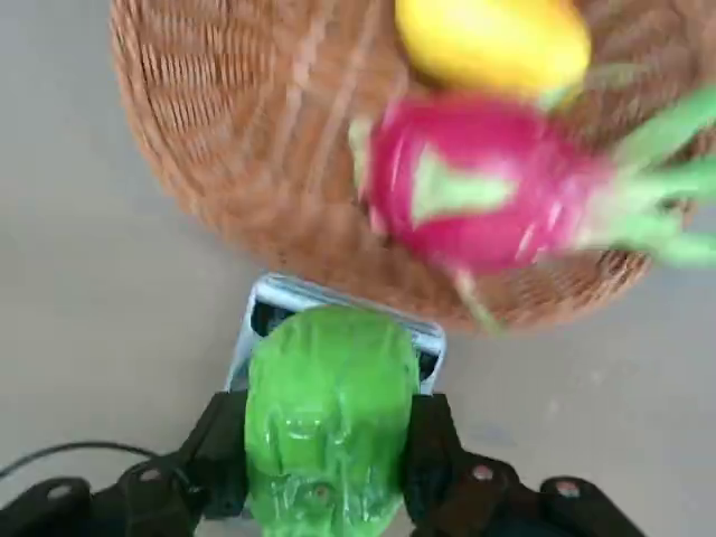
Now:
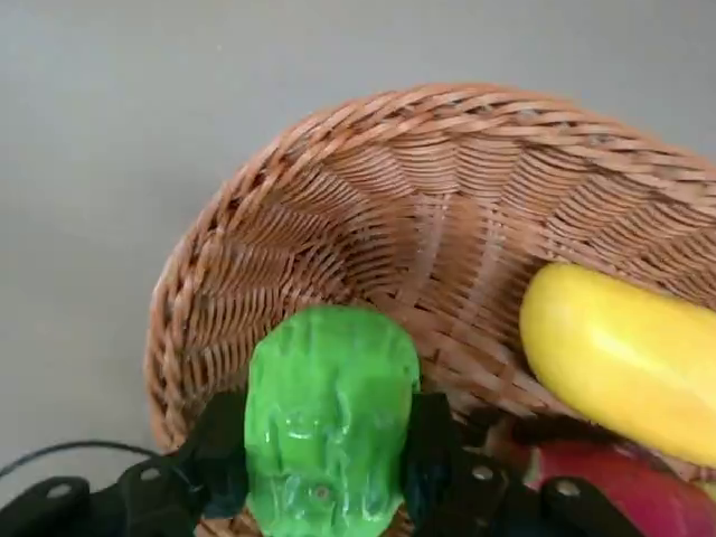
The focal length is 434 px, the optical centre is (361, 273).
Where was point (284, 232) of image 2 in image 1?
out of view
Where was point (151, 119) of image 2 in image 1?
out of view
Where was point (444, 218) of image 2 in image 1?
out of view
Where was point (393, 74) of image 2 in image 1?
out of view
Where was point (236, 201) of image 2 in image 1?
out of view
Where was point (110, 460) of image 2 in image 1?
[93, 210]
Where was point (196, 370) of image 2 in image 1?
[152, 61]
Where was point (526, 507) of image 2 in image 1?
on the gripper
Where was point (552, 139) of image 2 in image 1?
out of view
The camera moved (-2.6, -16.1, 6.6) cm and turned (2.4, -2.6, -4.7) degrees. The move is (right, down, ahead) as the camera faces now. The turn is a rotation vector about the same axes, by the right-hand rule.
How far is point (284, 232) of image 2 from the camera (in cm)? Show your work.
In image 1: out of view, so can't triangulate
Depth by eye: about 19.8 cm
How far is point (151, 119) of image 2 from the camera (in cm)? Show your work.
In image 1: out of view, so can't triangulate
Depth by eye: about 22.4 cm
